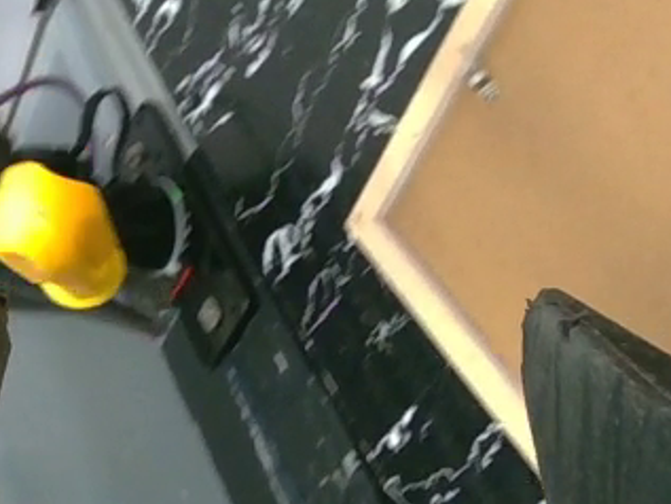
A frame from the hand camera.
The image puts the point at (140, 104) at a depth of 683 mm.
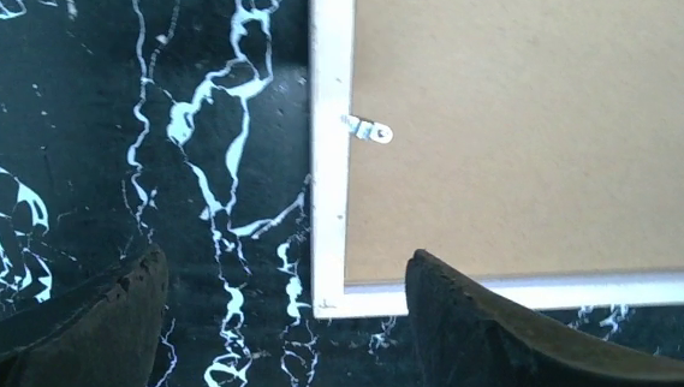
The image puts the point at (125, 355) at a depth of 113 mm.
